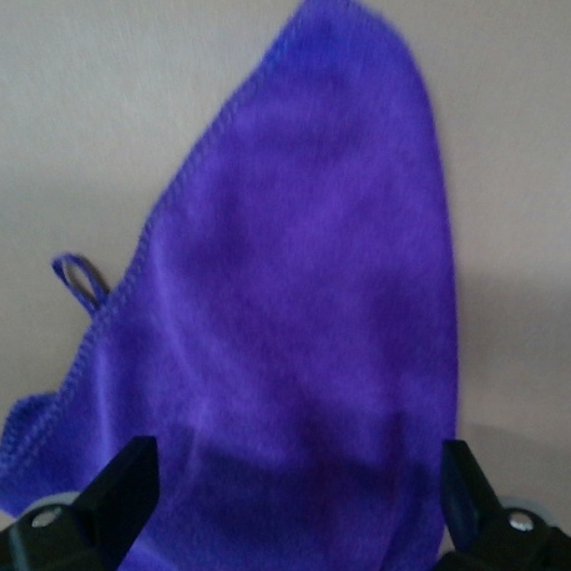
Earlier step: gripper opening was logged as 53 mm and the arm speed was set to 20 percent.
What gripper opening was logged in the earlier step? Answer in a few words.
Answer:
53 mm
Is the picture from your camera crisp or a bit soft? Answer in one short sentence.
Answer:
The picture is a bit soft and grainy.
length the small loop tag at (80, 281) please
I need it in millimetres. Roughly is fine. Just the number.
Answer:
22
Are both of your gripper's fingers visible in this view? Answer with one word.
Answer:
Yes
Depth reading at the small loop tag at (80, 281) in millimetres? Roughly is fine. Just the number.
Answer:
171
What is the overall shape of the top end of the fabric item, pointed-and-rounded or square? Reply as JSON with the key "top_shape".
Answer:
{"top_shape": "pointed-and-rounded"}
